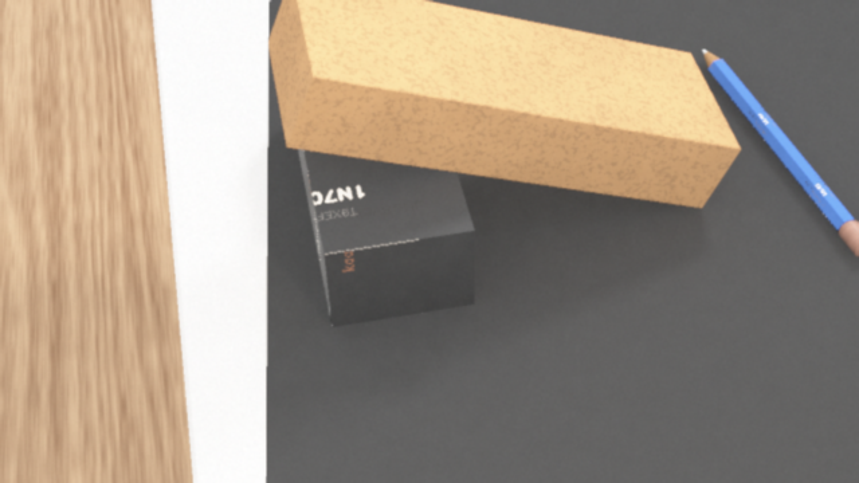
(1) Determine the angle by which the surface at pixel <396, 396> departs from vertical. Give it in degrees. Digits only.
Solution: 90
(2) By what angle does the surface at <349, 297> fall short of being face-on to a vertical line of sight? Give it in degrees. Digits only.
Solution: 90
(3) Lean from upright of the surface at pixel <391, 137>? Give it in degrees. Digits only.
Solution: 0
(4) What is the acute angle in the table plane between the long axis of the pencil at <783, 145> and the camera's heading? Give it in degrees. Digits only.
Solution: 19
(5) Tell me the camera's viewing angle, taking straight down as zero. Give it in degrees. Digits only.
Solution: 43
